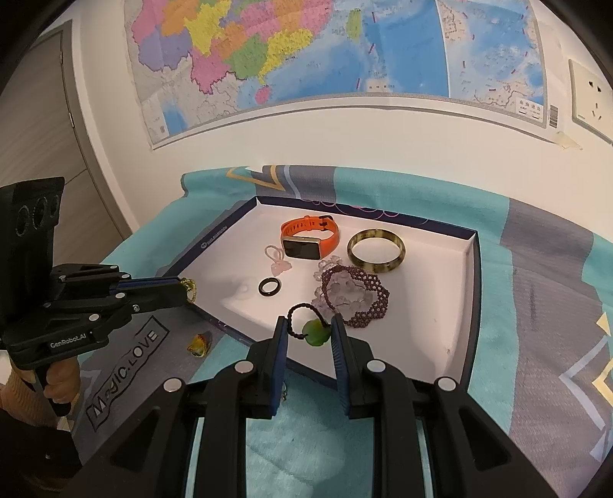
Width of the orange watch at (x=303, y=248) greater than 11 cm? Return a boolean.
False
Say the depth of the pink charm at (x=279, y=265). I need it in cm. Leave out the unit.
25.2
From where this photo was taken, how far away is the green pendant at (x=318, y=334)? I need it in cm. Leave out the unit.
12.1
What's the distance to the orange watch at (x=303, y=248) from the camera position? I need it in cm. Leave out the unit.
24.5
